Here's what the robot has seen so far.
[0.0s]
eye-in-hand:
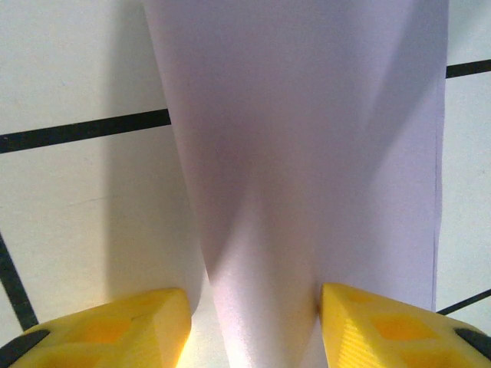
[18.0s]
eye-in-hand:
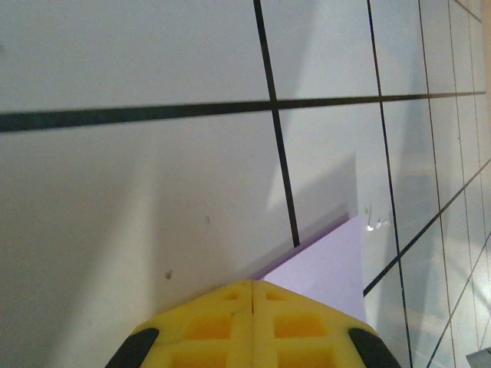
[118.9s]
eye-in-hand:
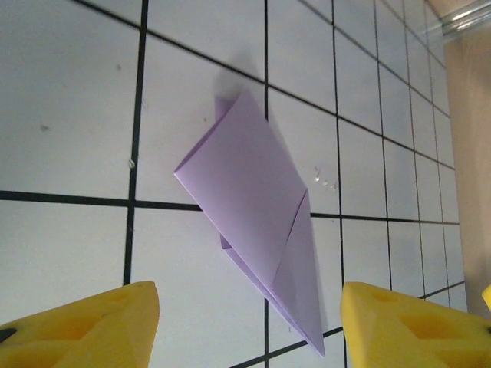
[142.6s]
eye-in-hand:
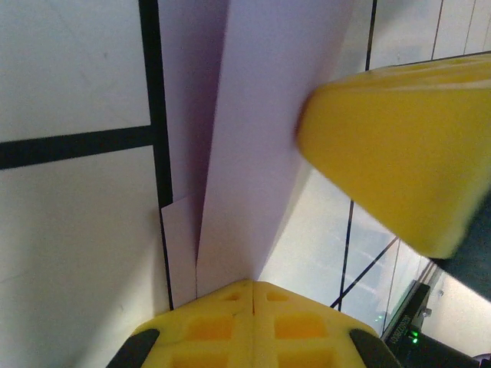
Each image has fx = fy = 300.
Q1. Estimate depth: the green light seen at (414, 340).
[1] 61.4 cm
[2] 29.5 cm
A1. [2] 29.5 cm

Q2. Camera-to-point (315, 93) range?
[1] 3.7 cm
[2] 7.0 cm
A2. [2] 7.0 cm

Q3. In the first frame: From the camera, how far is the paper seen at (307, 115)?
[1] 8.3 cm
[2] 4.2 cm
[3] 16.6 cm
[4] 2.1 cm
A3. [1] 8.3 cm

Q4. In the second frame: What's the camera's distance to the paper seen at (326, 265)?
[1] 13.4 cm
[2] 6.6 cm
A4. [1] 13.4 cm

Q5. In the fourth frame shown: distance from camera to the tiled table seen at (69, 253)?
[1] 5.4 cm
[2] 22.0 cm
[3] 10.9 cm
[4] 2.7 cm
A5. [1] 5.4 cm

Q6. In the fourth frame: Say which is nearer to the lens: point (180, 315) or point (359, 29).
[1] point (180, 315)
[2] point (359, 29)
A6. [1] point (180, 315)

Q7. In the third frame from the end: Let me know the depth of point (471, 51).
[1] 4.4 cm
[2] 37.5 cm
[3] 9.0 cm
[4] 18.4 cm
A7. [2] 37.5 cm

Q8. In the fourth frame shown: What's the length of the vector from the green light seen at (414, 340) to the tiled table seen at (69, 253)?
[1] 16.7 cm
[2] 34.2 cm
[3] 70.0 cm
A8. [2] 34.2 cm

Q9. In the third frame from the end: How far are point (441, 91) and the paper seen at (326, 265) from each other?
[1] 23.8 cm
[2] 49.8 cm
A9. [1] 23.8 cm

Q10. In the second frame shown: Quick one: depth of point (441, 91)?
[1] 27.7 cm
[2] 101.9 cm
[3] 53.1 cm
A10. [1] 27.7 cm

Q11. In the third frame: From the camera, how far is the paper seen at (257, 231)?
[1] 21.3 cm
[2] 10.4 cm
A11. [1] 21.3 cm

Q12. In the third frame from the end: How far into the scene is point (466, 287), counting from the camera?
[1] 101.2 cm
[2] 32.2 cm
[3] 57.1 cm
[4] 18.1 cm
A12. [2] 32.2 cm

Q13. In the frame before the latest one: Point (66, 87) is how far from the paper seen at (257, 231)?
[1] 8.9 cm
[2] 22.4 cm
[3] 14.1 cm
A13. [3] 14.1 cm

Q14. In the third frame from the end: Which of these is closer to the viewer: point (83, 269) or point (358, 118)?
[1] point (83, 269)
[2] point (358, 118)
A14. [1] point (83, 269)

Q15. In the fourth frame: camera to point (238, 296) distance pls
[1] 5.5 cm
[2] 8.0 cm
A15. [2] 8.0 cm

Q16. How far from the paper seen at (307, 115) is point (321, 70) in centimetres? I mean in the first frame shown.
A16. 1.2 cm

